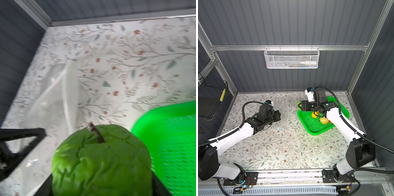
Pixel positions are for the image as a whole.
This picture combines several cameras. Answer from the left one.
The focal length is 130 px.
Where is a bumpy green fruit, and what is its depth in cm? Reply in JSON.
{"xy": [101, 160], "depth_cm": 6.6}
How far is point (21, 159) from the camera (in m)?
0.210
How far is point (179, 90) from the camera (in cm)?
30.1
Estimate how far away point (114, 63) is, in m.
0.411
